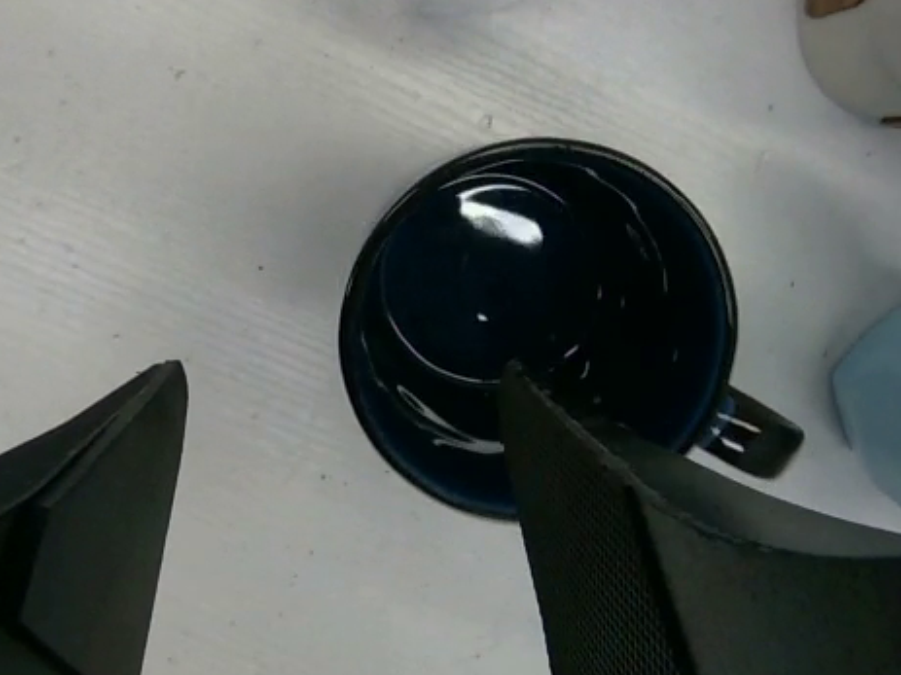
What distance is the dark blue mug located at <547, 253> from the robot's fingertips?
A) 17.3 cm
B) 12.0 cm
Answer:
B) 12.0 cm
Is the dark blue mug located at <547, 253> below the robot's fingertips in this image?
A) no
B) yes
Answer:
A) no
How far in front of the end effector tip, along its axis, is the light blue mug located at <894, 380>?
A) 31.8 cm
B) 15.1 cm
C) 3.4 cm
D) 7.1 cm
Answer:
C) 3.4 cm
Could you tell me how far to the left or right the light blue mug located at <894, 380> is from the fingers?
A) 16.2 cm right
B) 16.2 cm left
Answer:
A) 16.2 cm right
